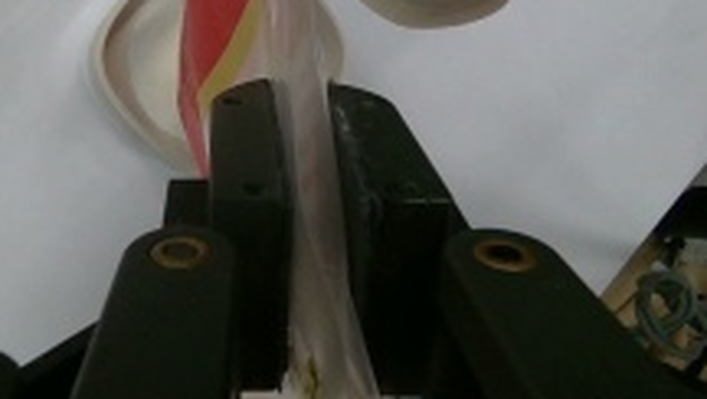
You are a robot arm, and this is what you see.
Along the camera's viewing axis, the spot at pixel [423, 106] is 37 cm out.
Along the camera's viewing axis, the spot at pixel [594, 325] is 7 cm out.
Along the camera's viewing axis, the spot at pixel [322, 302] is 9 cm out.
Along the camera's viewing axis, the spot at pixel [60, 240] is 31 cm out.
Along the camera's viewing axis, the spot at pixel [27, 240] is 30 cm out.
Along the camera's viewing axis, the spot at pixel [489, 70] is 38 cm out.
As the crow flies, the spot at pixel [60, 240] to the spot at pixel [132, 214] is 3 cm.
